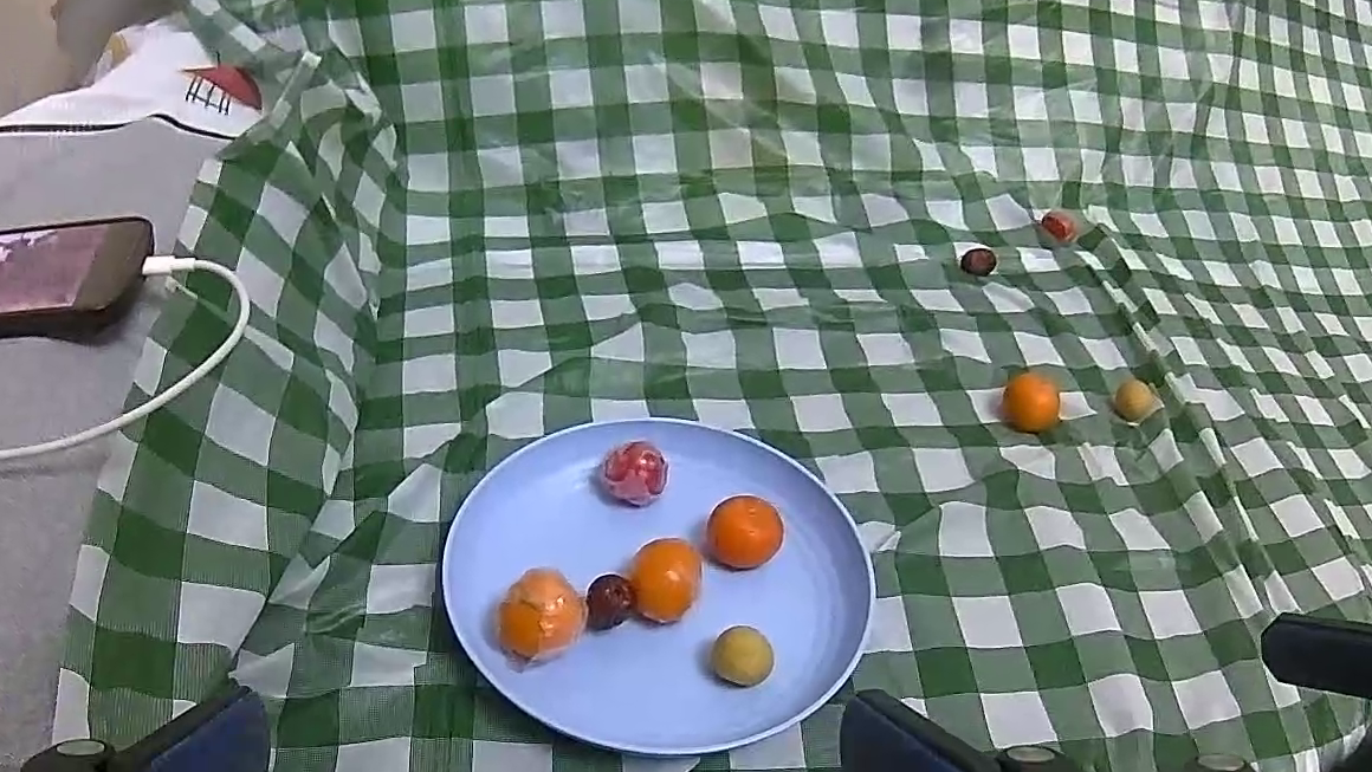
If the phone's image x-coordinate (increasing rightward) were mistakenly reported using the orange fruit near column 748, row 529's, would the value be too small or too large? Too large.
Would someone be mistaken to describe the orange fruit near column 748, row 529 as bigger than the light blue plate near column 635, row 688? Yes.
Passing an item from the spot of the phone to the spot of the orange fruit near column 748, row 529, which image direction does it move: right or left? Right.
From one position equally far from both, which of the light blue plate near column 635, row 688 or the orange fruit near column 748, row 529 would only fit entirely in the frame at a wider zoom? The light blue plate.
